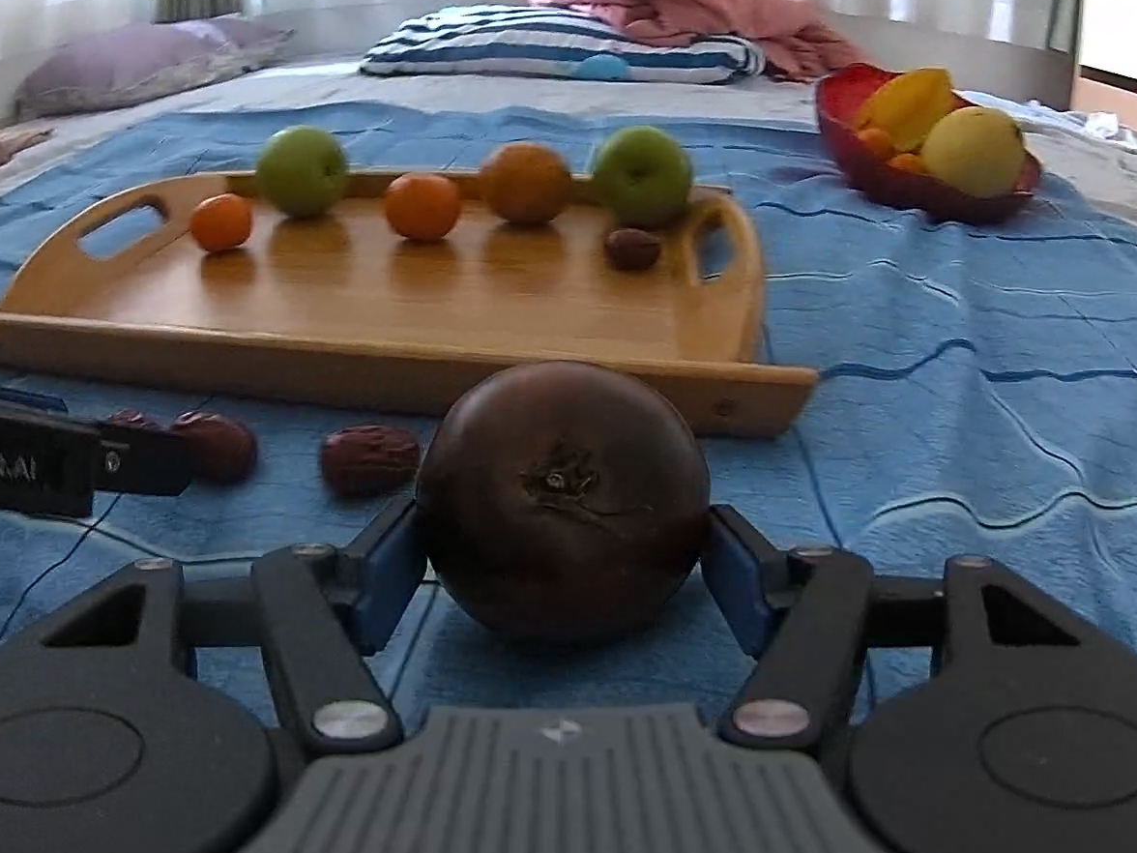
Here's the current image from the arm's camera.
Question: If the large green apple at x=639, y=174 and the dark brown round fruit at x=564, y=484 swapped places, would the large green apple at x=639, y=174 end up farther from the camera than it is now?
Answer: No.

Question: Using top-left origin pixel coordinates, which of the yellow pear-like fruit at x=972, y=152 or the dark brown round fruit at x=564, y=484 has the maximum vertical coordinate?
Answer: The dark brown round fruit.

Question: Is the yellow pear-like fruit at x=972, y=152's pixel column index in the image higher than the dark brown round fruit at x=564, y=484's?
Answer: Yes.

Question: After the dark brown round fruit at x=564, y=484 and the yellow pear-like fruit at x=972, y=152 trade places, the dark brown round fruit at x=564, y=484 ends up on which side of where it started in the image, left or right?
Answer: Right.

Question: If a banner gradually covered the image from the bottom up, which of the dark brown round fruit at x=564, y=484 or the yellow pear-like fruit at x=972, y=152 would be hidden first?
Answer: The dark brown round fruit.

